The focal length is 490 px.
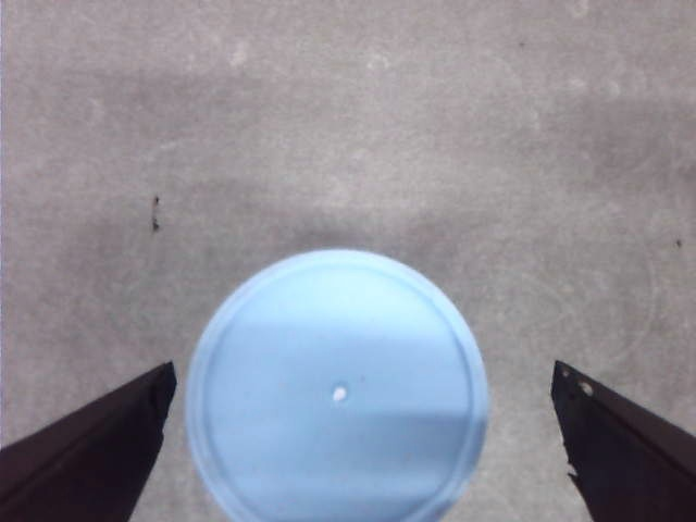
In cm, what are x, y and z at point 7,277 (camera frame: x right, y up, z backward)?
(-14.4, -0.7, -20.1)

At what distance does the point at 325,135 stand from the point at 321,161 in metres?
0.013

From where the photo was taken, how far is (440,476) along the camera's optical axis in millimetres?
114

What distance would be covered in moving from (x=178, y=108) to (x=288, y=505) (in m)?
0.181

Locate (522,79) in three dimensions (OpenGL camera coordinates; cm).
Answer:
(7.9, 8.9, -24.6)

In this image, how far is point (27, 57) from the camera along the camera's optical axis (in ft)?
0.745

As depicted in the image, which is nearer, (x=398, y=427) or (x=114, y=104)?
(x=398, y=427)

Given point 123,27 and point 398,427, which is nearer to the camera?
point 398,427

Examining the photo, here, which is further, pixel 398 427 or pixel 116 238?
pixel 116 238

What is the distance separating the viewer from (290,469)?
11.3 centimetres

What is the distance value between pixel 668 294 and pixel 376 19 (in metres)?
0.189

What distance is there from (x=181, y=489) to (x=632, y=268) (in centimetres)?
21.0

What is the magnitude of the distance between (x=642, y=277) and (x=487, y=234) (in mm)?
72

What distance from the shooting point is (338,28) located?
245 mm

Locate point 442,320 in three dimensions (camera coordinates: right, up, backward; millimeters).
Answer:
(19, -15, -119)

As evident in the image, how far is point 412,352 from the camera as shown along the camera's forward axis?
114mm

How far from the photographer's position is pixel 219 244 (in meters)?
0.211

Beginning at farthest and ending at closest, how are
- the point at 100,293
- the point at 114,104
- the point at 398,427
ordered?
the point at 114,104 → the point at 100,293 → the point at 398,427

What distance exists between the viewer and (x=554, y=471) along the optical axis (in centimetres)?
19.8

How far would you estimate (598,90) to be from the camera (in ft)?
0.812

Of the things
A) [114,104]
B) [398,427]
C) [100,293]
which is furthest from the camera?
[114,104]

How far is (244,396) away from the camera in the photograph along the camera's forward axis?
0.383 ft

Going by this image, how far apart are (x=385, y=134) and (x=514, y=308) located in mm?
99
